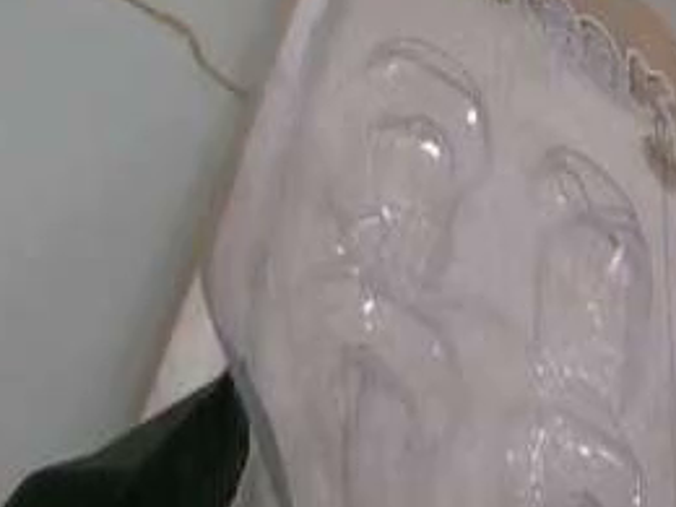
**Question:** Pick the nearer of the spot at (357, 378) and the spot at (339, 126).
a) the spot at (339, 126)
b) the spot at (357, 378)
**Answer:** b

**Question:** How far away from the viewer does the flat plastic blister pack @ (487, 461) sit?
a) 20.8 cm
b) 10.2 cm
c) 29.7 cm
d) 14.5 cm
**Answer:** d

**Question:** Estimate depth: the spot at (269, 144).
a) 9.0 cm
b) 4.7 cm
c) 2.4 cm
d) 17.3 cm
**Answer:** d

